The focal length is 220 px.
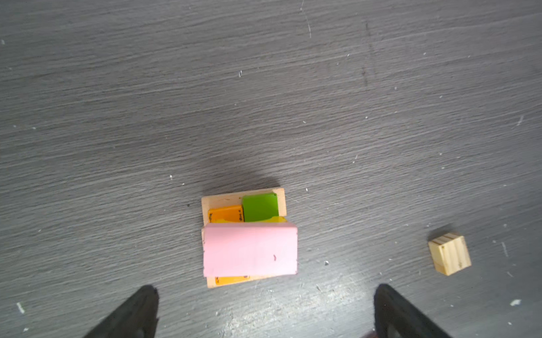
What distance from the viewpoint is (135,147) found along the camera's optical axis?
0.653ft

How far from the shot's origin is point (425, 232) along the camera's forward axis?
0.241 meters

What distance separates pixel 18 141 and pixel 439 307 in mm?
429

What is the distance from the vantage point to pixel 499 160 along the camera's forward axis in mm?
258

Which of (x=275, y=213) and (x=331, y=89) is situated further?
(x=331, y=89)

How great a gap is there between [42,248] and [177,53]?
200 millimetres

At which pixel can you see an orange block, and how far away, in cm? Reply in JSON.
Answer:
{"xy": [225, 213], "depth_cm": 18.2}

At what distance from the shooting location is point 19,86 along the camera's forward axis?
0.186 meters

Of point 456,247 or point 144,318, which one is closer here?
point 144,318

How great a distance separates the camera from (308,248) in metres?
0.221

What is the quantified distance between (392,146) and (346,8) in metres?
0.141

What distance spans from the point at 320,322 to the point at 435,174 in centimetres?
18.6

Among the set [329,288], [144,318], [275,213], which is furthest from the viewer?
[329,288]

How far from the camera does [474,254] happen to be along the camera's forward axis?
0.818ft

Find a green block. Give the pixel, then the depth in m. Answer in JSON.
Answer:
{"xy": [259, 207], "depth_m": 0.185}

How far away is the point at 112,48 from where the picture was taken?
19.9 cm

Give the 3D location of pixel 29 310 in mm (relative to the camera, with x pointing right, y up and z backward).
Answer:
(-207, -113, -181)

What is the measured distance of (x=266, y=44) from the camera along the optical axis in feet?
0.726

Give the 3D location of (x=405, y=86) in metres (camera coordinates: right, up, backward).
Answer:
(0.141, 0.081, -0.243)

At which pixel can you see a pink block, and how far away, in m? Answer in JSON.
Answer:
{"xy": [250, 250], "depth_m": 0.135}
